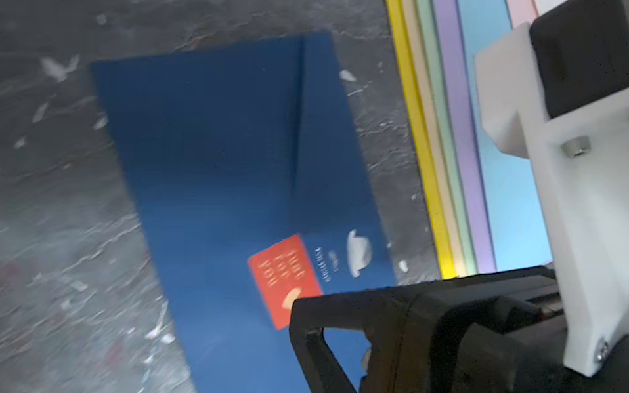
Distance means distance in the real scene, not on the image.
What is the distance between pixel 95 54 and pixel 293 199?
3.88 inches

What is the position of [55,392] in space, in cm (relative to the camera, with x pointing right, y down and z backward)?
(-9.6, 7.1, -19.8)

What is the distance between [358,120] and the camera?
0.796ft

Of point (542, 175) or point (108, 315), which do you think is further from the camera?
point (108, 315)

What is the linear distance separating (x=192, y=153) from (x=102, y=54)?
5.0cm

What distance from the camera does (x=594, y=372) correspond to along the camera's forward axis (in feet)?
0.29

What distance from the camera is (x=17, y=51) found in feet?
0.66

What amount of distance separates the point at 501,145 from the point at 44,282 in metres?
0.18

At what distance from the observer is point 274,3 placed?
232 mm

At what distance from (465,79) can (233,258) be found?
16.9cm

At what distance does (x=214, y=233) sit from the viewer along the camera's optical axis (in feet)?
0.71

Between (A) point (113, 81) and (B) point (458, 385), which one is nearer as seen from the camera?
(B) point (458, 385)

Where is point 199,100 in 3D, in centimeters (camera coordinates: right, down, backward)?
(-4.9, -4.1, -21.9)

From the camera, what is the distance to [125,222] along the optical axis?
0.21m

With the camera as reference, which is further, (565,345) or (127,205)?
(127,205)

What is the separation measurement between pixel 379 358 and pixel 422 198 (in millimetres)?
162

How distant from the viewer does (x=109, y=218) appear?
0.676ft

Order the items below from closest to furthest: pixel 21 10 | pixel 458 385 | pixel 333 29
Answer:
pixel 458 385 → pixel 21 10 → pixel 333 29

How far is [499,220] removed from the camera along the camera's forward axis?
26.6 cm

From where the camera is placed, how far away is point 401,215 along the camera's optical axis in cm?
24.8

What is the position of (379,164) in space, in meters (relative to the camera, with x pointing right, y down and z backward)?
(0.038, -0.017, -0.245)

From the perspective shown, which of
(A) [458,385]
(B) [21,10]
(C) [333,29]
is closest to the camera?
(A) [458,385]

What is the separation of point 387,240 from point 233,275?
3.22 inches
